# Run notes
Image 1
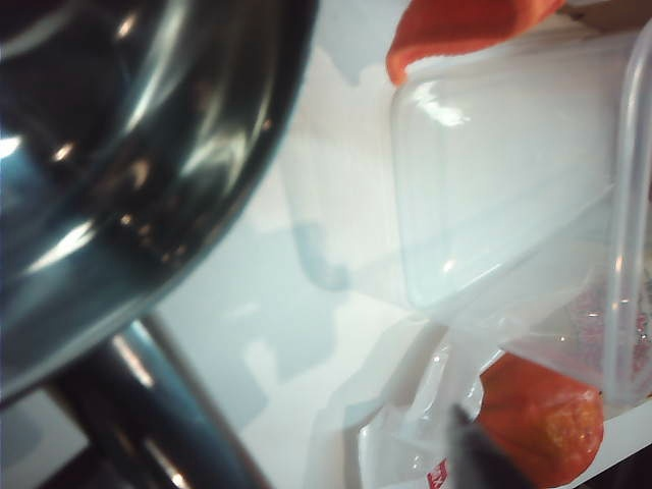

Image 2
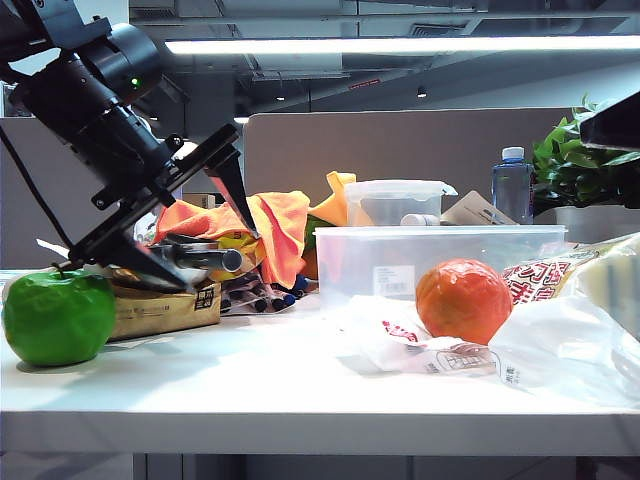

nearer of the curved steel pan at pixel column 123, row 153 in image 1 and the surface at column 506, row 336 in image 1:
The curved steel pan at pixel column 123, row 153 in image 1
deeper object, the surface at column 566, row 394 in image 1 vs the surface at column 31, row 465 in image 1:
The surface at column 566, row 394 in image 1
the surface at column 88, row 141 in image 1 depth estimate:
13.3 centimetres
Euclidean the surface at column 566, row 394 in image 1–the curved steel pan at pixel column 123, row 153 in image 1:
23.7 centimetres
